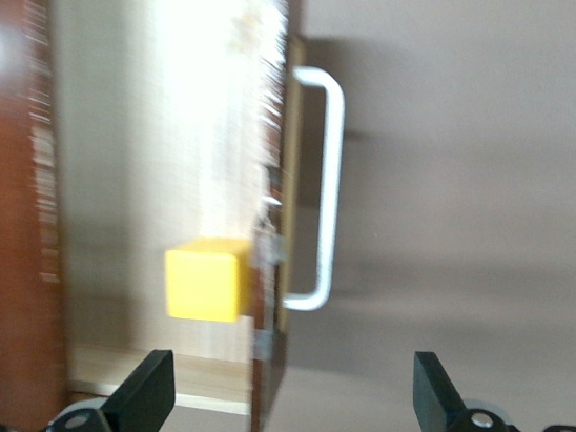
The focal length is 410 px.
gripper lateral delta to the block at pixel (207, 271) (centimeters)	7 left
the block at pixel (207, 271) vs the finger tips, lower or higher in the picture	higher
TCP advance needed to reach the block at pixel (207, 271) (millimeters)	115
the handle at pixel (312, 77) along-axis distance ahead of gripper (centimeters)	11
